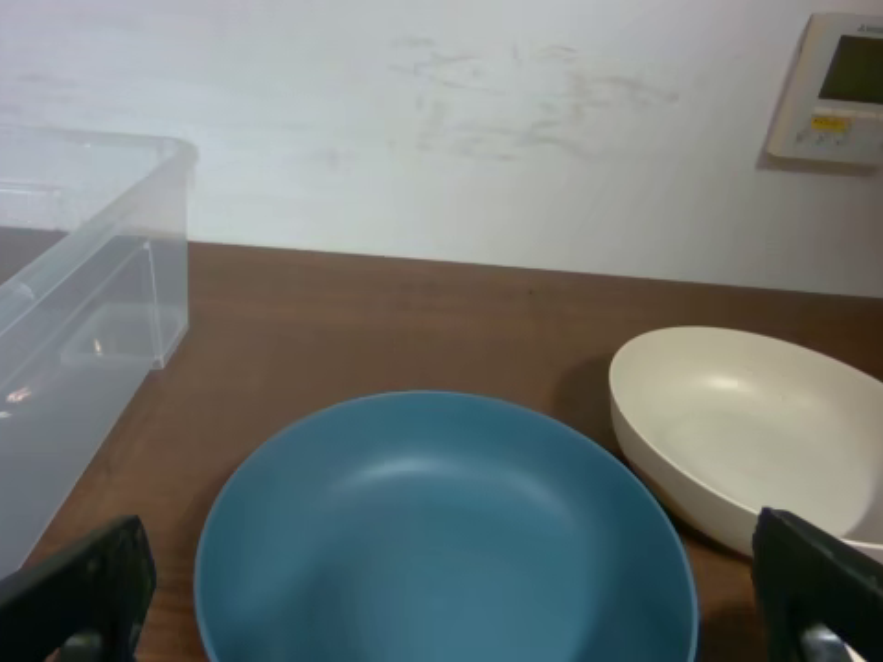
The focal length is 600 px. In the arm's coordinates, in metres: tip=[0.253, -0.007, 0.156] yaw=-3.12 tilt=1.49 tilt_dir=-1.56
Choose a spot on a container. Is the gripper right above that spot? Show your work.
Container: at (21, 315)
Where the gripper would land: below the image
Offset right in the image ≈ -0.162 m
Offset up in the image ≈ 0.141 m
Image right, in the arm's axes = (cos(yaw), sin(yaw)) = (cos(-3.12), sin(-3.12)) = (-1.000, -0.022)
Image up, in the arm's axes = (-sin(yaw), cos(yaw)) = (0.022, -1.000)
Move = offset right · image right + offset up · image up = -0.162 · (-1.000, -0.022) + 0.141 · (0.022, -1.000) = (0.165, -0.137) m
Target = tip + move = (0.253, -0.007) + (0.165, -0.137) = (0.418, -0.144) m
Length of the move = √(0.165² + (-0.137)²) = 0.214 m
Lined up (within 0.02 m)? 0.214 ≥ 0.02, so no
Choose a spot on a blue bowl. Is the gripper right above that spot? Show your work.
Blue bowl: at (444, 534)
Where the gripper would land: below the image
Offset right in the image ≈ 0.018 m
Offset up in the image ≈ 0.150 m
Image right, in the arm's axes = (cos(yaw), sin(yaw)) = (cos(-3.12), sin(-3.12)) = (-1.000, -0.022)
Image up, in the arm's axes = (-sin(yaw), cos(yaw)) = (0.022, -1.000)
Move = offset right · image right + offset up · image up = 0.018 · (-1.000, -0.022) + 0.150 · (0.022, -1.000) = (-0.015, -0.150) m
Target = tip + move = (0.253, -0.007) + (-0.015, -0.150) = (0.238, -0.157) m
Length of the move = √((-0.015)² + (-0.150)²) = 0.151 m
Lined up (within 0.02 m)? 0.151 ≥ 0.02, so no
